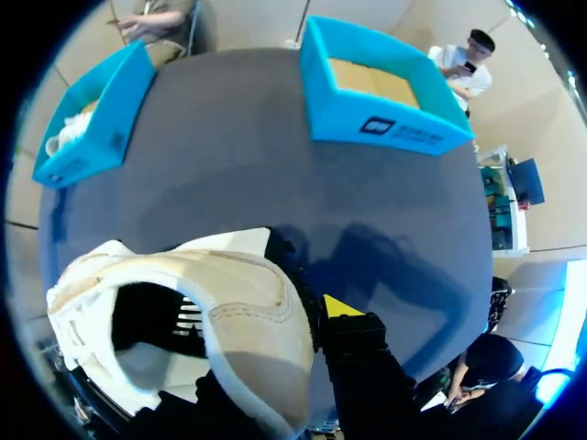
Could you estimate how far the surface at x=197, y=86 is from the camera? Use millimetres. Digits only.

302

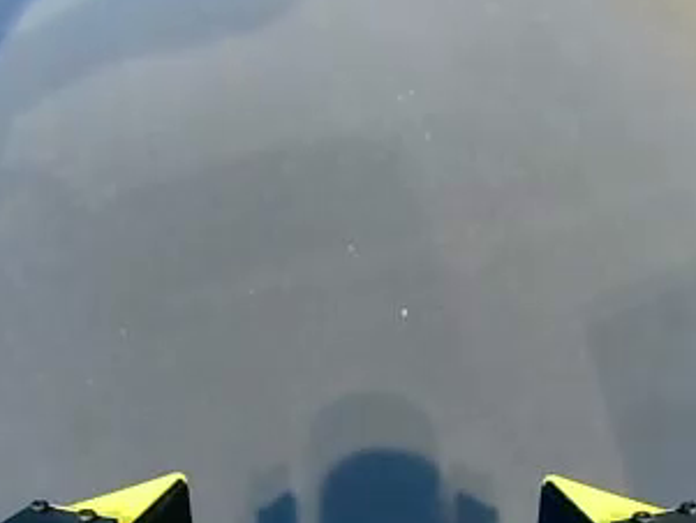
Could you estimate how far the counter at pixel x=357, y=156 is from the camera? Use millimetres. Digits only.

302

